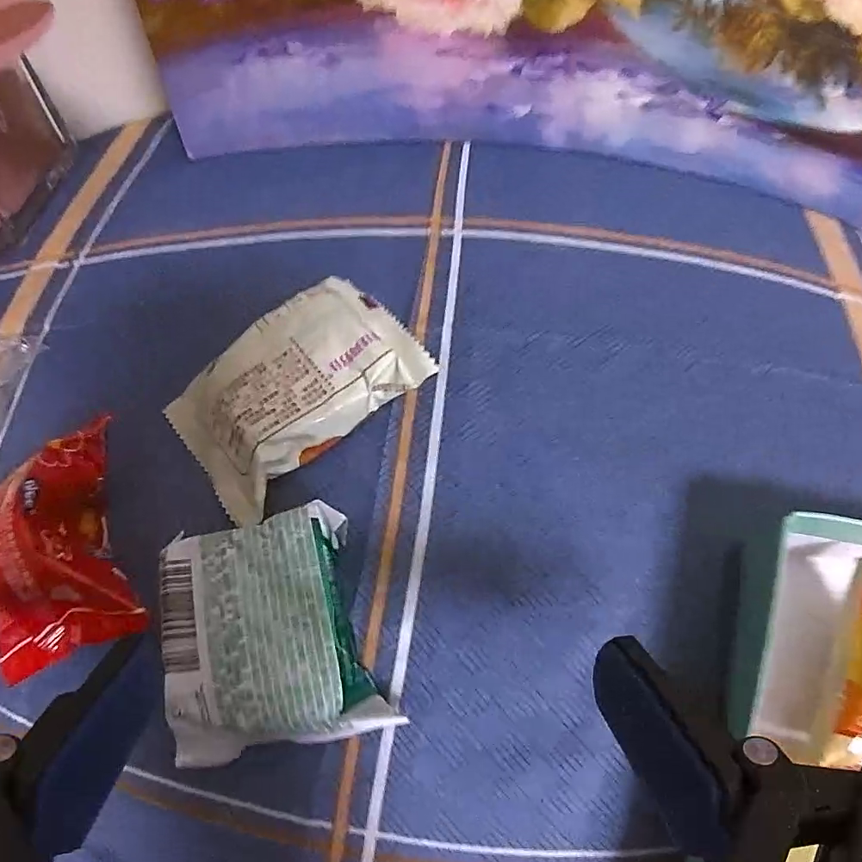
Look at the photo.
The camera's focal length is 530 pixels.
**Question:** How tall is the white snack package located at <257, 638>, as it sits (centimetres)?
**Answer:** 2.8 centimeters

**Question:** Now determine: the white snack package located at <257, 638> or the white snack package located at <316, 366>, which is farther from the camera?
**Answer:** the white snack package located at <316, 366>

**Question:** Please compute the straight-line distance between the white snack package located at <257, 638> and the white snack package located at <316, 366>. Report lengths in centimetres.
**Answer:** 8.8 centimeters

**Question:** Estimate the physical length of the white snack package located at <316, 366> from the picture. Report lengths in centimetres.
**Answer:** 8.5 centimeters

